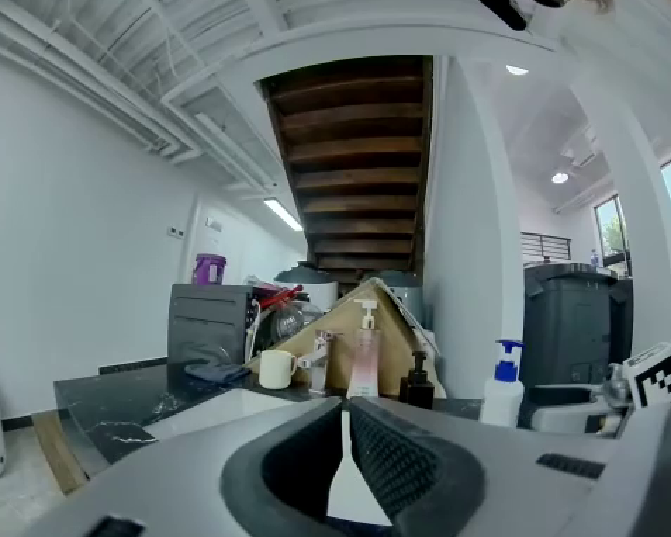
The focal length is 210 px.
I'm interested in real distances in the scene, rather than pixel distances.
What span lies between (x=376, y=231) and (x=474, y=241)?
4.220 ft

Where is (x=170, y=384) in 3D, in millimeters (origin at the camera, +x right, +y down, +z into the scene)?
(-420, 279, 412)

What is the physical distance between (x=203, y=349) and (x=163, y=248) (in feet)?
5.762

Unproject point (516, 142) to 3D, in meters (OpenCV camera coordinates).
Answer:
(3.566, -2.663, 3.206)

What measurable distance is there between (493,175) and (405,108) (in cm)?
106.7

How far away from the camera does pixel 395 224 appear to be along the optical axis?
2169 millimetres

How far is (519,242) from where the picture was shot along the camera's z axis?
68.0 cm

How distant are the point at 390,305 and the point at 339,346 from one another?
0.576 ft

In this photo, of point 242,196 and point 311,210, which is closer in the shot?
point 311,210

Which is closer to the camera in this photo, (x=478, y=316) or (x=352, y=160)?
(x=478, y=316)

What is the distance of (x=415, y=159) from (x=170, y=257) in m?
2.599

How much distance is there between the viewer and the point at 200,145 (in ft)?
6.029

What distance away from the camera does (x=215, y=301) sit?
83.6cm

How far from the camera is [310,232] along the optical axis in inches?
93.52

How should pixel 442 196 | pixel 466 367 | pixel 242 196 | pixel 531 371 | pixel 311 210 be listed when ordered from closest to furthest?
pixel 531 371, pixel 466 367, pixel 442 196, pixel 311 210, pixel 242 196

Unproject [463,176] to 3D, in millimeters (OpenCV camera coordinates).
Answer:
(757, -573, 1129)

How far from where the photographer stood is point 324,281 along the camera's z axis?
5.302ft

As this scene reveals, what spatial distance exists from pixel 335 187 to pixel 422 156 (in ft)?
2.687

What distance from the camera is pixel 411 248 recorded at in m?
2.300

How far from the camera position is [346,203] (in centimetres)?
208.1

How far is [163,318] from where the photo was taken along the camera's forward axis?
187.7 cm

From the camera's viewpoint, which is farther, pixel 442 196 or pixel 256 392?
pixel 442 196

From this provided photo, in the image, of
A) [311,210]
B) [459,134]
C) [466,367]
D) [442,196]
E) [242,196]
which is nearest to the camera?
[466,367]
